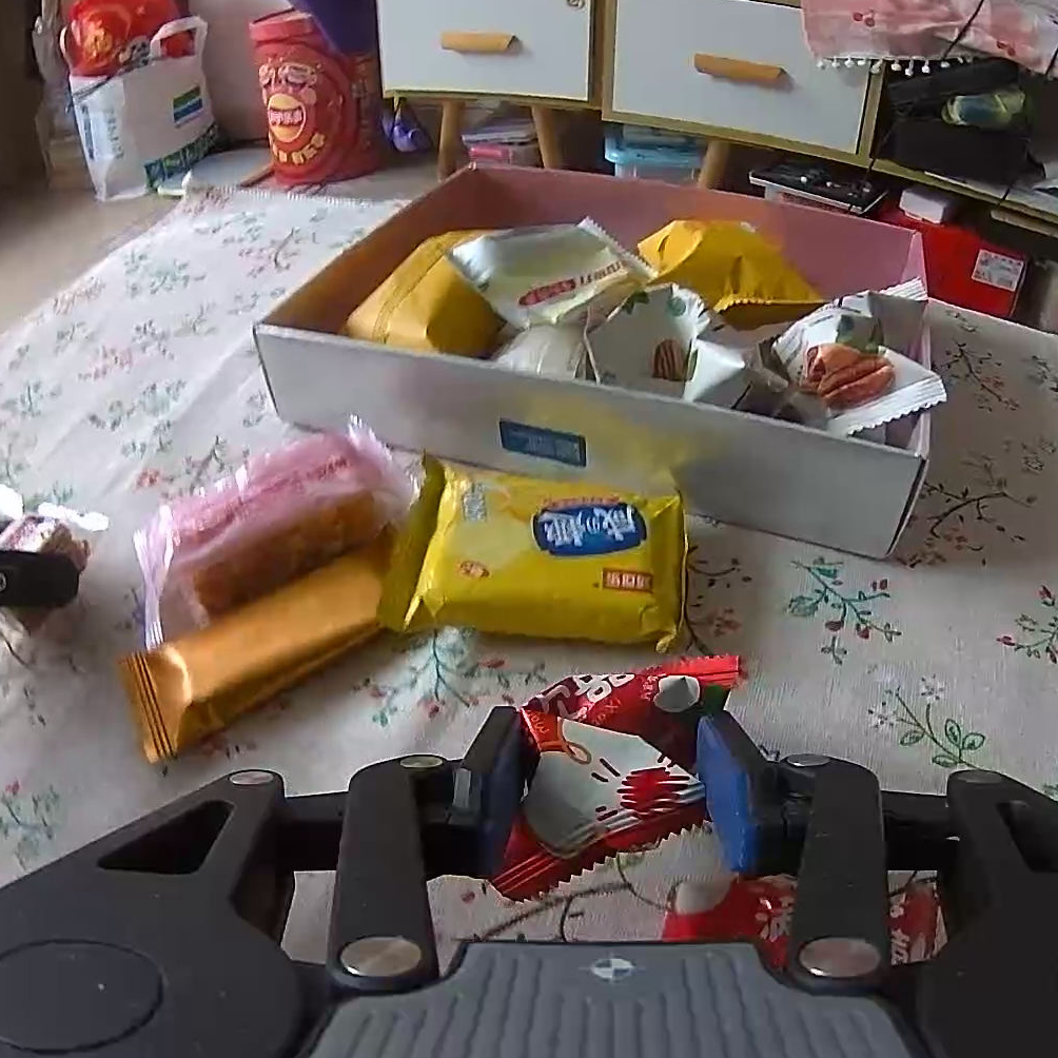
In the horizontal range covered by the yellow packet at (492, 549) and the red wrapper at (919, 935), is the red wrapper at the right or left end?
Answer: Right.
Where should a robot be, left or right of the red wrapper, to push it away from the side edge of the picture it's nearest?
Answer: Right.
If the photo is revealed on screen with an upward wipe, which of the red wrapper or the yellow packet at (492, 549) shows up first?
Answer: The red wrapper.
